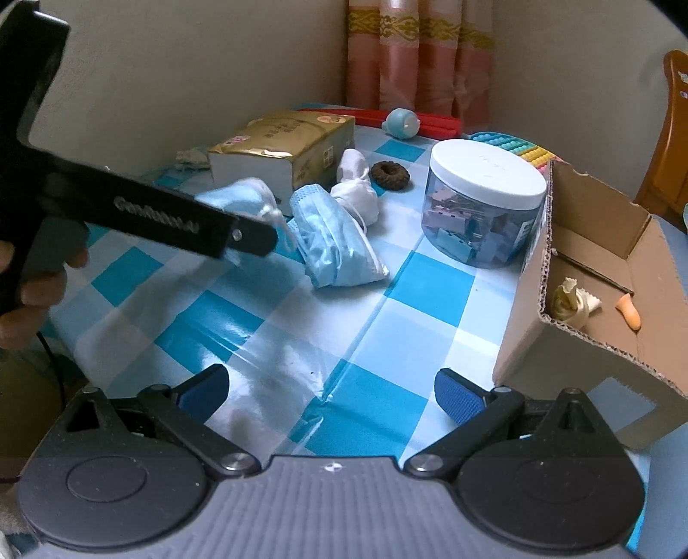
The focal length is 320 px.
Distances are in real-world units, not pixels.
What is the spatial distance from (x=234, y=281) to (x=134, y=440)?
16.8cm

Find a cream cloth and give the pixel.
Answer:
(576, 301)

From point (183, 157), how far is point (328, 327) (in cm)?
29.9

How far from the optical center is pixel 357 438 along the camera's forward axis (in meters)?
0.15

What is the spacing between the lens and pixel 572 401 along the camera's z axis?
0.08m

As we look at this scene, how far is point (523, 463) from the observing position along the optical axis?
0.175 feet

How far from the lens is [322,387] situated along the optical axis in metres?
0.17

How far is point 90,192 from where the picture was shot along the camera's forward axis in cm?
8.2

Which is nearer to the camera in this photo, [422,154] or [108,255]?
[108,255]

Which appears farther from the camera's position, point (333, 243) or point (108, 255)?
point (108, 255)

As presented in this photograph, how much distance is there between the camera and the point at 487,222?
0.20 m

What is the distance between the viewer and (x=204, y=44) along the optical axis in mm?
297

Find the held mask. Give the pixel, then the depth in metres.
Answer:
(250, 194), 0.174 metres

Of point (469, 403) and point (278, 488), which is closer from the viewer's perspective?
point (278, 488)

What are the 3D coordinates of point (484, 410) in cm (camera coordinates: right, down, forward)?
(4.4, 3.4, 8.3)

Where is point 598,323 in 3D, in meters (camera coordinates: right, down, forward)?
(0.207, 0.023, 0.188)

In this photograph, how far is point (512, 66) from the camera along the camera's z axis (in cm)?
72.5

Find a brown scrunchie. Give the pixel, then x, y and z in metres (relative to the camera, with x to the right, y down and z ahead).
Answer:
(389,172), at (0.059, -0.131, 0.324)

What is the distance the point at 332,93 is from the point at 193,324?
2.032 ft

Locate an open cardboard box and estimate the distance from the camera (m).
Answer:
[602,344], 0.104 m

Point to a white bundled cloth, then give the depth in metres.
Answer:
(357,194), 0.240 metres

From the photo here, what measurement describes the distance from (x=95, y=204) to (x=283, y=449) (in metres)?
0.14
